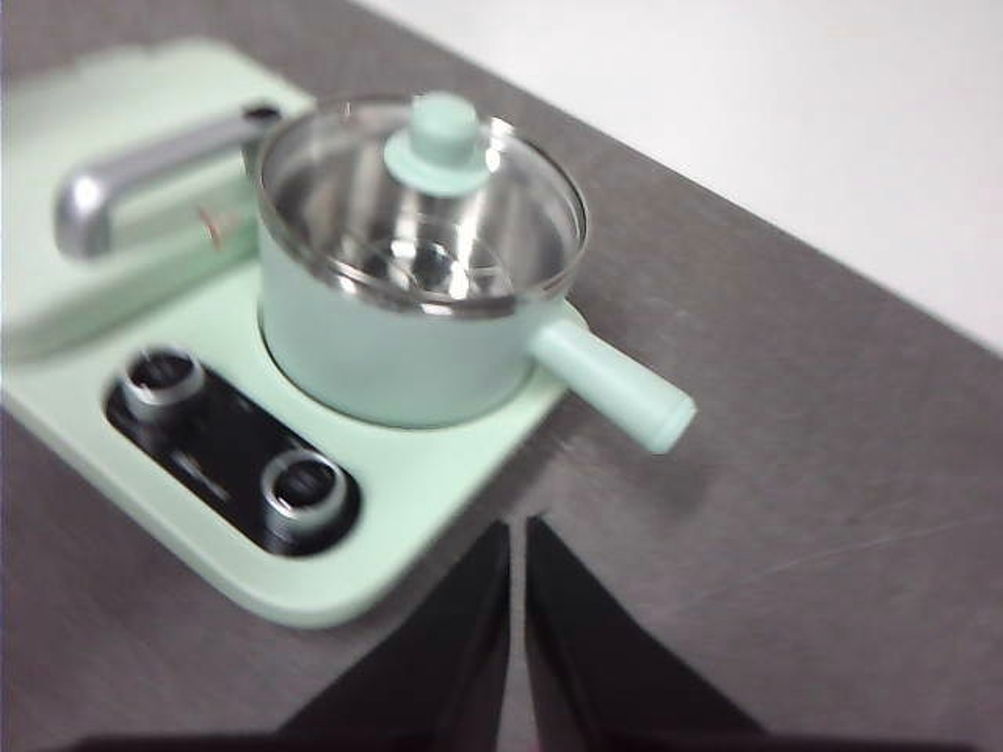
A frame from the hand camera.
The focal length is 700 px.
Need to know how long the pot handle is before moving on. (Unit: millimeters) Number only.
Answer: 81
teleop here, will the pot handle fit between the pads at 53 mm open?
Answer: Yes.
What's the camera depth reading for the pot handle? (Unit: millimeters) Number only.
Answer: 324
